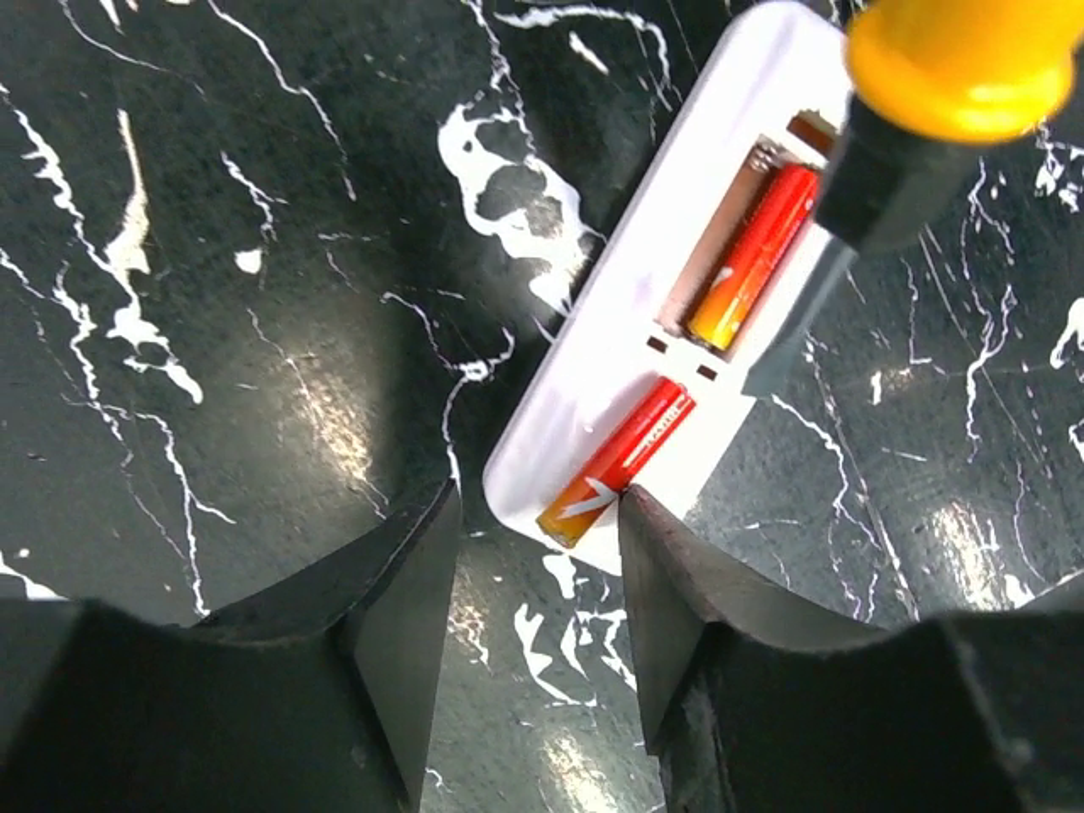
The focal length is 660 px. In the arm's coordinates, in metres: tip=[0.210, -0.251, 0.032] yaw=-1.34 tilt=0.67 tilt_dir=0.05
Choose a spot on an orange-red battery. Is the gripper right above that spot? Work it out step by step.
Orange-red battery: at (612, 470)
Going straight down, the gripper lands at: (531, 485)
Offset right in the picture ≈ 0.018 m
Offset up in the picture ≈ 0.006 m
Picture right, in the arm's axes = (cos(yaw), sin(yaw)) = (cos(-1.34), sin(-1.34)) = (0.229, -0.973)
Picture up, in the arm's axes = (-sin(yaw), cos(yaw)) = (0.973, 0.229)
Move = offset right × picture right + offset up × picture up = 0.018 × (0.229, -0.973) + 0.006 × (0.973, 0.229) = (0.010, -0.016) m
New position = tip + move = (0.210, -0.251) + (0.010, -0.016) = (0.220, -0.267) m
Distance to move = √(0.010² + (-0.016)²) = 0.019 m
Lined up (within 0.02 m)? 0.019 < 0.02, so yes
